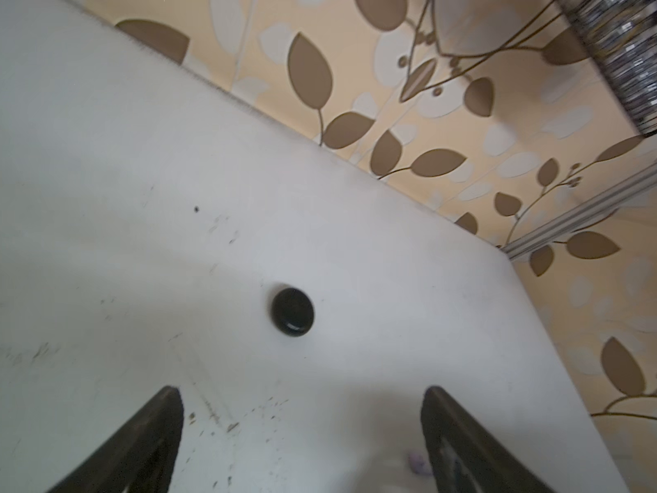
Between the point at [240, 100] and the point at [462, 198], the one that comes first in depth is the point at [240, 100].
The z-distance from the camera to the point at [59, 169] is 22.7 cm.
The distance between the lens and the point at [625, 301] is 68.3 cm.
The point at [201, 183] lies at roughly 31.7 cm from the camera.
The point at [54, 397] sits 16.0 cm from the camera.
The point at [175, 109] sits 35.2 cm from the camera.
